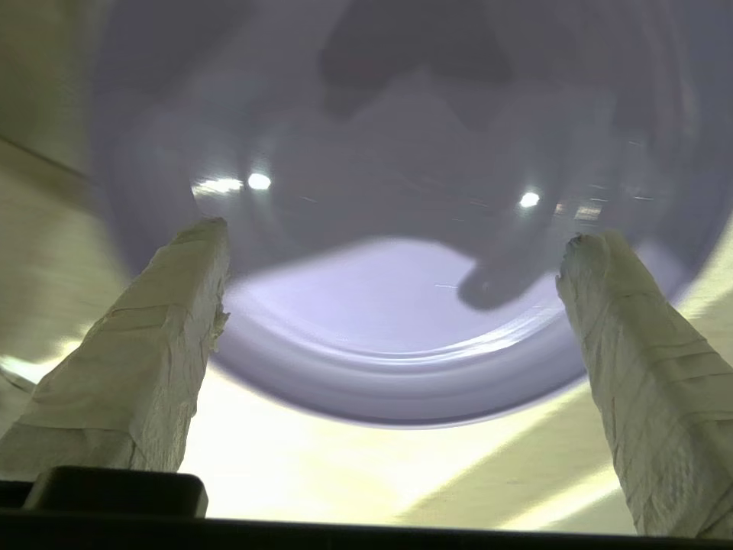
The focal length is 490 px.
The spot at (x=49, y=174) and the spot at (x=731, y=170): which one is nearer to the camera?
Answer: The spot at (x=731, y=170).
At what distance from the camera does the plate at pixel (x=424, y=190) appear?
Answer: 184mm.
Relative to the spot at (x=596, y=100), how far back does the spot at (x=529, y=257) sit?
Answer: 31mm.
Can you estimate how far the spot at (x=731, y=170) is from the plate at pixel (x=424, y=190)?
Answer: 98mm.
How much distance separates the camera from the spot at (x=53, y=176)?
Answer: 185mm.
Quick one: depth of the spot at (x=350, y=221)?
Answer: 189mm.
Could you work out the distance between the spot at (x=250, y=284) and the spot at (x=49, y=174)?
Answer: 88mm.
Find the distance between the spot at (x=250, y=284) and the camera.
Answer: 198mm.
